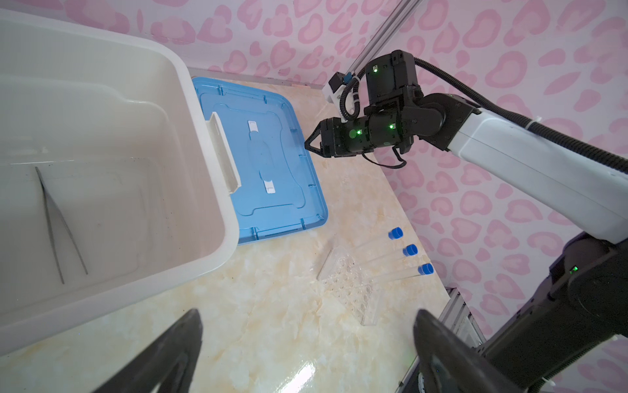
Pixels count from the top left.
Suppose the image is cut in two down the middle and only the left piece is saved. Is the large white bin at column 101, row 115 in the saved piece? -> yes
If the camera swivels sideways, in which direction, left or right, is the large white bin at column 101, row 115 lost before it is ever centred? -> right
Which sideways direction, right or left, would bring the gripper nearer to the blue lid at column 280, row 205 as the camera sees it? -> left
